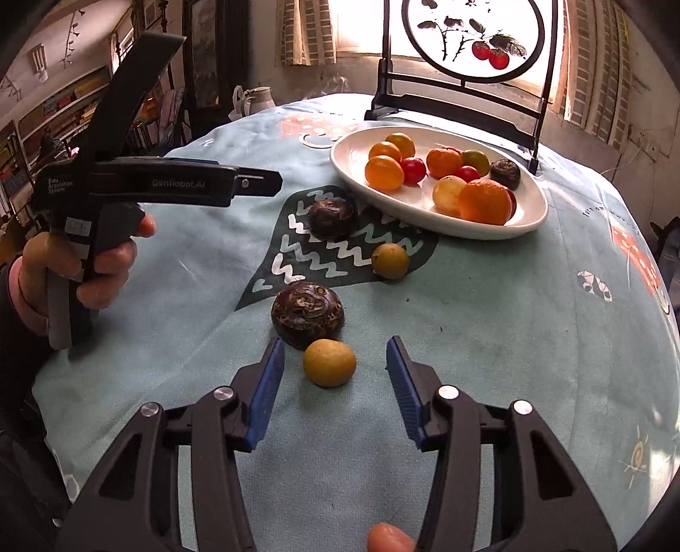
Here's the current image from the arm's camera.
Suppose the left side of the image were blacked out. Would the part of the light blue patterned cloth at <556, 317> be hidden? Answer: no
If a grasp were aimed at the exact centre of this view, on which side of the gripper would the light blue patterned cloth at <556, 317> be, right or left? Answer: right
